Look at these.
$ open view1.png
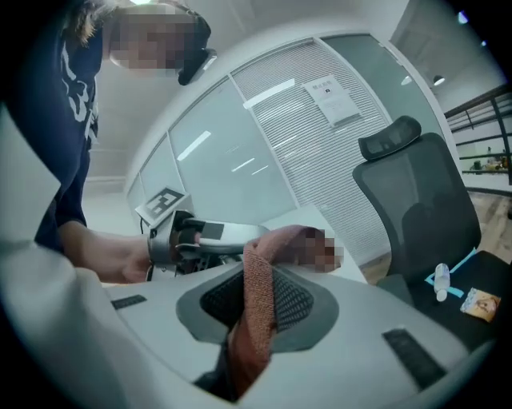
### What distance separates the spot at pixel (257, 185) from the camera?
1.06 m

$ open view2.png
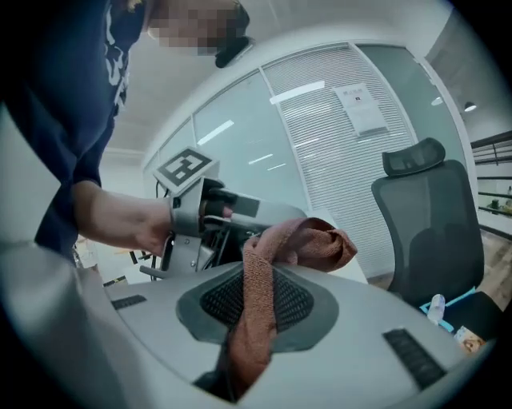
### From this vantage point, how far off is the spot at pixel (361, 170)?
0.76 m

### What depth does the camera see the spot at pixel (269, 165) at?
1.05 m

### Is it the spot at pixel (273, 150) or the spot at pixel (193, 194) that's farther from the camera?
The spot at pixel (273, 150)

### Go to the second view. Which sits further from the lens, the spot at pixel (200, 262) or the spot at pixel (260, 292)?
The spot at pixel (200, 262)

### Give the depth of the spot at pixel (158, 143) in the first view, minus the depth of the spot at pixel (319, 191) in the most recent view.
0.50 m

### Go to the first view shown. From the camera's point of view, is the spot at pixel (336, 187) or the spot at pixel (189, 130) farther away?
The spot at pixel (189, 130)

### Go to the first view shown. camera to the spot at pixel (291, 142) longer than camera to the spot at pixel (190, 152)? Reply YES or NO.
NO

